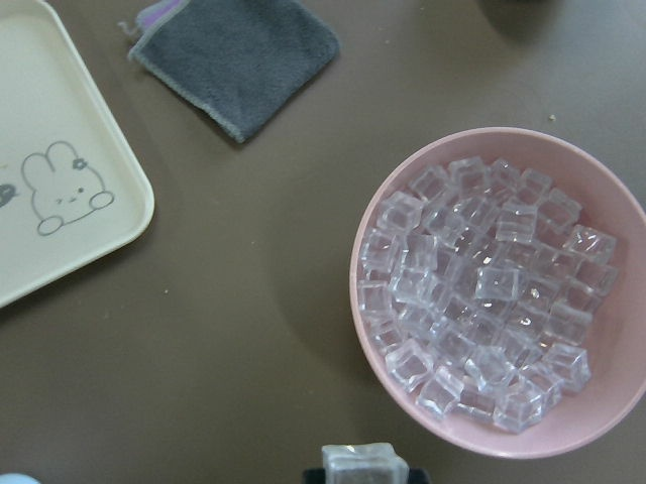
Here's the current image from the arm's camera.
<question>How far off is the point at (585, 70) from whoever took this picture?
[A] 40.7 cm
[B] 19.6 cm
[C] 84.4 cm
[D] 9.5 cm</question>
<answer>[A] 40.7 cm</answer>
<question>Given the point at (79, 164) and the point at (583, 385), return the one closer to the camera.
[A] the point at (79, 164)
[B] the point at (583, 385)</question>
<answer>[B] the point at (583, 385)</answer>
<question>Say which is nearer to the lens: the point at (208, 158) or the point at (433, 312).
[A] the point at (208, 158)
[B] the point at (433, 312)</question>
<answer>[B] the point at (433, 312)</answer>
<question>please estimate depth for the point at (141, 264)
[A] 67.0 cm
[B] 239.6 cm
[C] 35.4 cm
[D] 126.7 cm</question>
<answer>[C] 35.4 cm</answer>
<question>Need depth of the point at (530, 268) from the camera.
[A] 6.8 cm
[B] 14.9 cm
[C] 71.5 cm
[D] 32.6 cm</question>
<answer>[D] 32.6 cm</answer>
